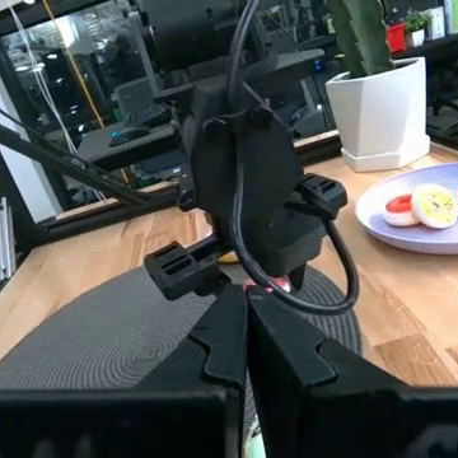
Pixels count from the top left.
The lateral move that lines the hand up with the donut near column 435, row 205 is 221 mm to the right.
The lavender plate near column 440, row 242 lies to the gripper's right.
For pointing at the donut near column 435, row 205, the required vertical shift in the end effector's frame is down.
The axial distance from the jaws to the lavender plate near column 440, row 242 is 248 mm.
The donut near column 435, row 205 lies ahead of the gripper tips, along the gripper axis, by 311 mm.
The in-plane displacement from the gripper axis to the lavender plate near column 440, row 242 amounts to 196 mm to the right and 84 mm down.
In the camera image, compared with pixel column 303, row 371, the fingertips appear higher.
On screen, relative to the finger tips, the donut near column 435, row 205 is higher.
